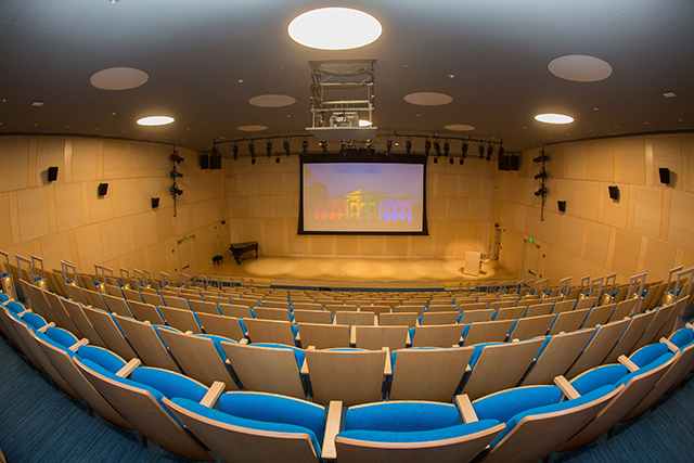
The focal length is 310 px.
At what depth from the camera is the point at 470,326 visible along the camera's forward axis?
344cm

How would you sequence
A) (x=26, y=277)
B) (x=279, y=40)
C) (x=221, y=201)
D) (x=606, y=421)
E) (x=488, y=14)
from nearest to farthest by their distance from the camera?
(x=606, y=421) → (x=488, y=14) → (x=279, y=40) → (x=26, y=277) → (x=221, y=201)

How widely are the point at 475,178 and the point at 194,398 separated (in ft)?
54.2

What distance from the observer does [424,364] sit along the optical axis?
2113 millimetres

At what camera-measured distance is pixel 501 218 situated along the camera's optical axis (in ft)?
51.1

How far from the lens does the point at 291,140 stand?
44.3ft

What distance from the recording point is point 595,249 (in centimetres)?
992

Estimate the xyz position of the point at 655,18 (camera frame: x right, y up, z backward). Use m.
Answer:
(3.02, 2.08, -3.07)

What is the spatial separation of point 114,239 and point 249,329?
952 centimetres

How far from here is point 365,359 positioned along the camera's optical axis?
2059 mm

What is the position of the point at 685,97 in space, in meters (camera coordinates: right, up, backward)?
(5.48, 2.17, -5.08)

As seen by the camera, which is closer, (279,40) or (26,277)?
(279,40)

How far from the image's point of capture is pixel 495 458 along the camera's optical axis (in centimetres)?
142

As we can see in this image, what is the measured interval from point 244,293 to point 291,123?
5.21 m

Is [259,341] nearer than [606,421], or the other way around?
[606,421]

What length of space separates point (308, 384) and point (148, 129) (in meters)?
9.49

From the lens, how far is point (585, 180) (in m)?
10.4

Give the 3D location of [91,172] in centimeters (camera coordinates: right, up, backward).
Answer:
(-771, 177, -950)

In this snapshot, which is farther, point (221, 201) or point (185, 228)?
point (221, 201)

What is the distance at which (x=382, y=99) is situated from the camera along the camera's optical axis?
6680mm

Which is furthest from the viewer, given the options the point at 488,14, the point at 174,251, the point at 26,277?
the point at 174,251

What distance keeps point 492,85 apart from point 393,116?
10.7ft

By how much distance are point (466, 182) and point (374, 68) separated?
1244cm
